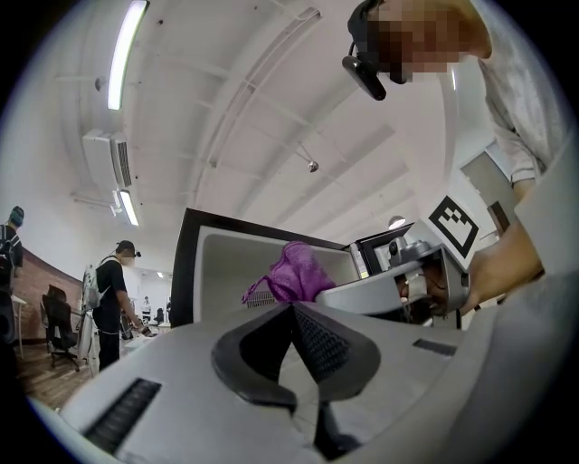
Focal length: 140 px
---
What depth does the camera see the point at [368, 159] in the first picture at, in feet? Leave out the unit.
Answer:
9
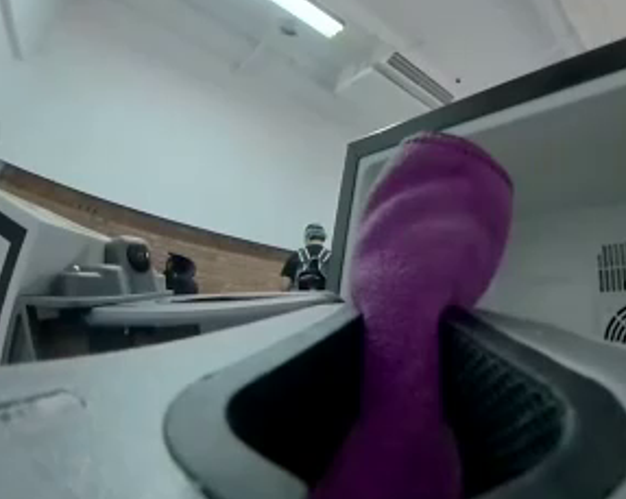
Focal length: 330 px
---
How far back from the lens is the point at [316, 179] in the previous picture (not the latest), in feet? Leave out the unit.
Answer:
11
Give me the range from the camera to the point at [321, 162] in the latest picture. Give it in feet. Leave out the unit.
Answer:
13
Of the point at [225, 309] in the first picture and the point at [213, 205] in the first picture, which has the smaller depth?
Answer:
point at [225, 309] in the first picture
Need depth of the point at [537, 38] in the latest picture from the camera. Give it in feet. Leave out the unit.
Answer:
8
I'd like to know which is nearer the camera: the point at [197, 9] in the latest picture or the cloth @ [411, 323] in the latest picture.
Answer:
cloth @ [411, 323] in the latest picture
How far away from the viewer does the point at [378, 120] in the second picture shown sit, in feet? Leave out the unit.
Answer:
13
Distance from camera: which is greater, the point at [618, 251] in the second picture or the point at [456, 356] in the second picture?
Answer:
point at [618, 251] in the second picture
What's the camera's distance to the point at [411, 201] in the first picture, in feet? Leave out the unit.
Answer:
13
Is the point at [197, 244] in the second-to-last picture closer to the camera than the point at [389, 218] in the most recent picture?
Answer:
no
